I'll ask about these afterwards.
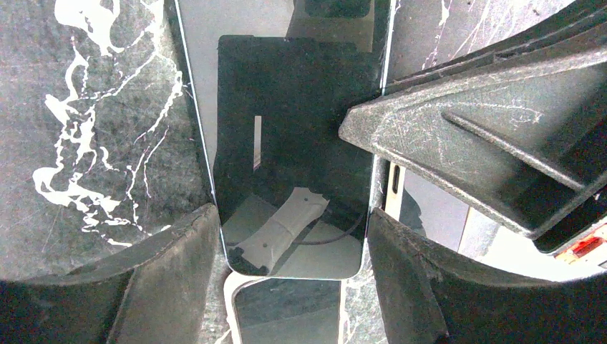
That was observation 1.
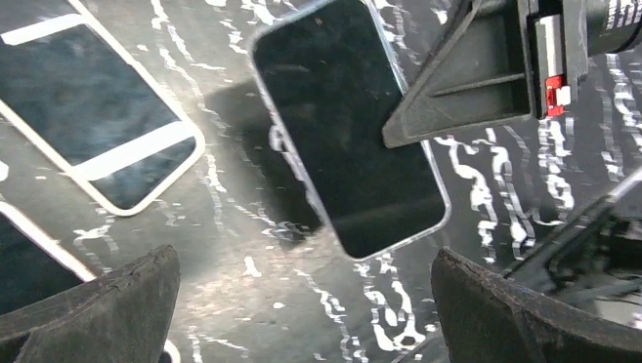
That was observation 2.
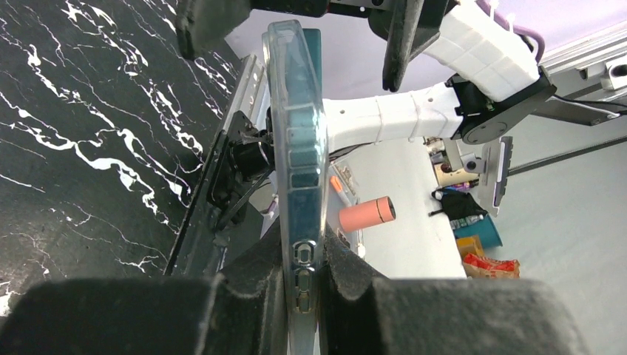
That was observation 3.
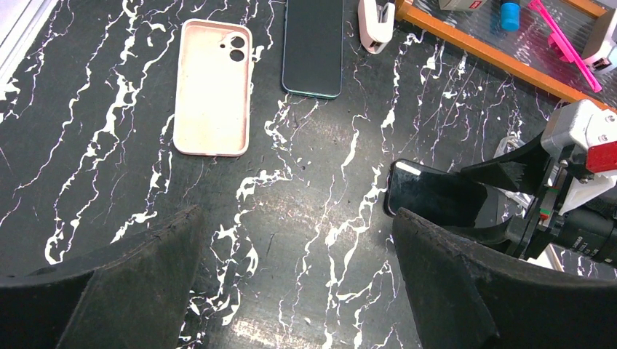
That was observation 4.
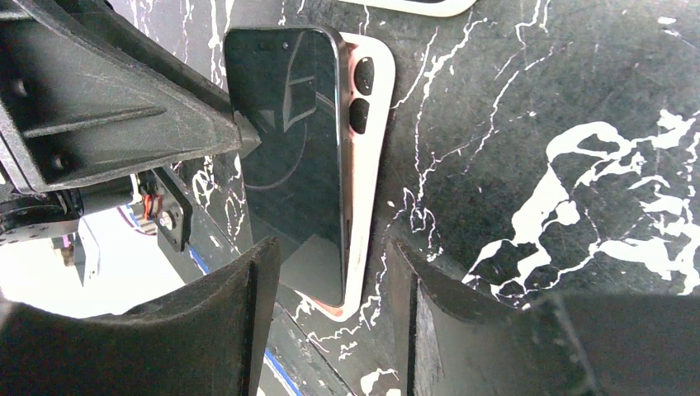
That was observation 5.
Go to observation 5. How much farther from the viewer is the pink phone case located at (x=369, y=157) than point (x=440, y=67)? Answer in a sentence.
The range offset of the pink phone case located at (x=369, y=157) beyond point (x=440, y=67) is 27mm.
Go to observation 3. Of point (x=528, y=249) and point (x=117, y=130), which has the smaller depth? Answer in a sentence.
Of the two, point (x=528, y=249) and point (x=117, y=130), the one nearest the camera is point (x=117, y=130).
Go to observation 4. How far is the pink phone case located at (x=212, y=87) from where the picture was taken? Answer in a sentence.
The depth of the pink phone case located at (x=212, y=87) is 341mm.
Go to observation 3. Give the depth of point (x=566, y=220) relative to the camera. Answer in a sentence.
Measured from the camera, point (x=566, y=220) is 2470mm away.
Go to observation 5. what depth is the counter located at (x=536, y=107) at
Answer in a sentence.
In camera coordinates, the counter located at (x=536, y=107) has a depth of 118mm.
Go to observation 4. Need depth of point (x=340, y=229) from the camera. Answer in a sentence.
Point (x=340, y=229) sits 348mm from the camera.
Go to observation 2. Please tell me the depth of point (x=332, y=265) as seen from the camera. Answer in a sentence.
From where the picture was taken, point (x=332, y=265) is about 325mm away.
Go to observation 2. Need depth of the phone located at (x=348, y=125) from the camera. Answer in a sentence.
From where the picture was taken, the phone located at (x=348, y=125) is about 242mm away.
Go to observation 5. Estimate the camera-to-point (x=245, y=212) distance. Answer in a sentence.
From where the picture was taken, point (x=245, y=212) is about 261mm away.
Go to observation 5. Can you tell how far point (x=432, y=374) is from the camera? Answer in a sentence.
The estimated depth of point (x=432, y=374) from the camera is 68mm.
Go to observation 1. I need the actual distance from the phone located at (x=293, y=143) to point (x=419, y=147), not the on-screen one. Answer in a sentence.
The vector from the phone located at (x=293, y=143) to point (x=419, y=147) has a length of 52mm.
